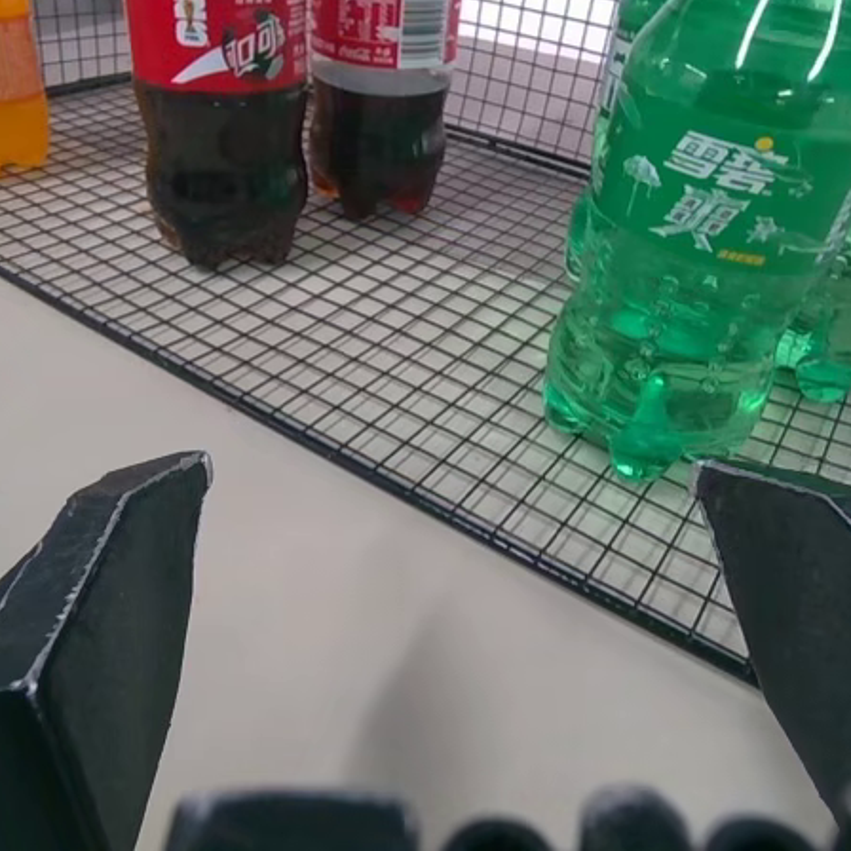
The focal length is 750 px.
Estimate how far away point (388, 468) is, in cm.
21.0
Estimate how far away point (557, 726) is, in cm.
15.5
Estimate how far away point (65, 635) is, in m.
0.06
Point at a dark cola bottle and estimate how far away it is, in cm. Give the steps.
Location: (217, 10)
Opposite edges: (138, 103), (304, 102)
Span in the image = √((304 − 138)² + (103 − 102)²) = 166 px
Real span ≈ 5.8 cm
Depth = focal length × real span ÷ span in the image = 750 × 5.8 ÷ 166 = 26.2 cm
